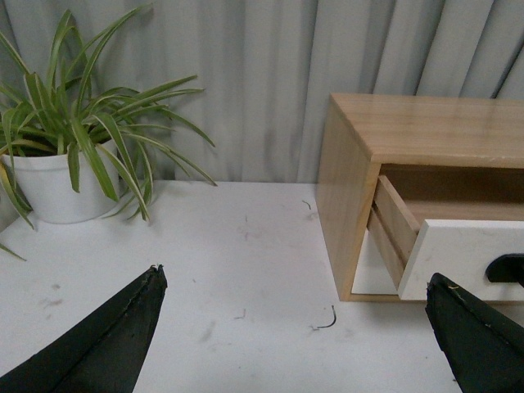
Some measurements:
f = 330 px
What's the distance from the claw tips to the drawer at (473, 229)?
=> About 20.2 cm straight-line.
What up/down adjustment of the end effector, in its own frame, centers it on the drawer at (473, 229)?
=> Move 6.9 cm down.
